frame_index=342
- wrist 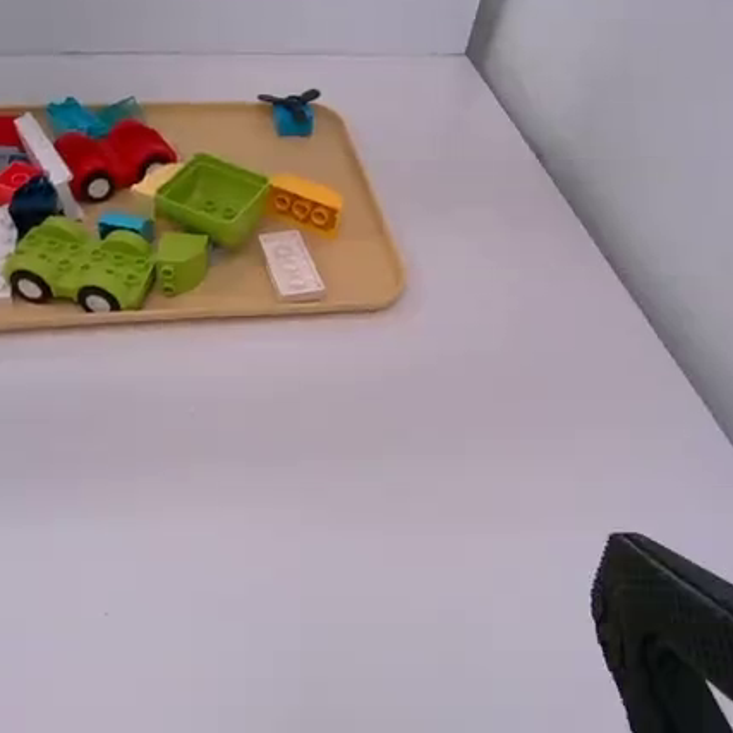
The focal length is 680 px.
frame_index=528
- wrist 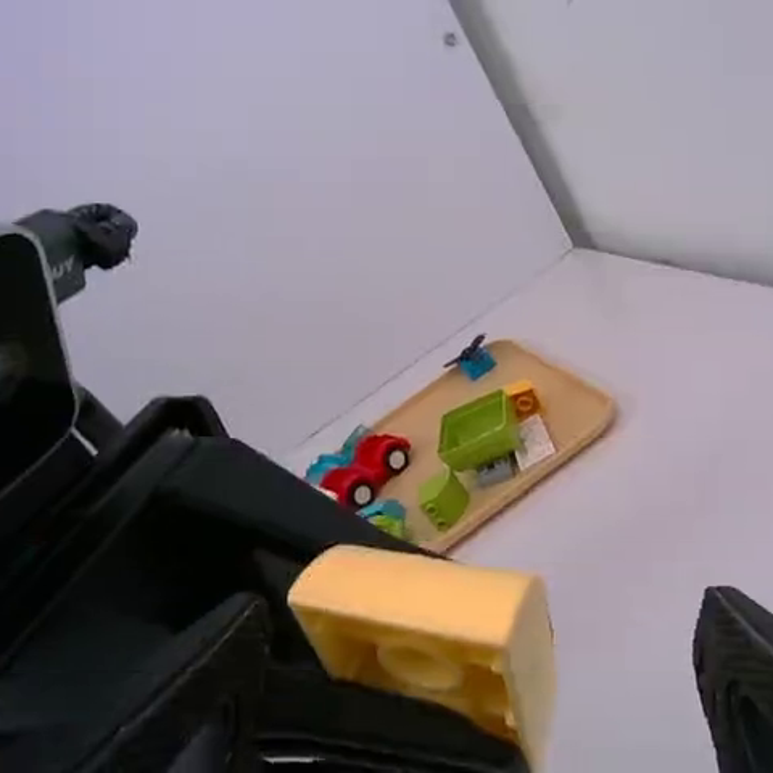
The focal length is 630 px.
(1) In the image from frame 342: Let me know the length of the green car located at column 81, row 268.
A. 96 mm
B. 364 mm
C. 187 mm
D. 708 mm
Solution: A
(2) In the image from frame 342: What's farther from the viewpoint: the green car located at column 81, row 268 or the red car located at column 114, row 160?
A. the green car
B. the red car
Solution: B
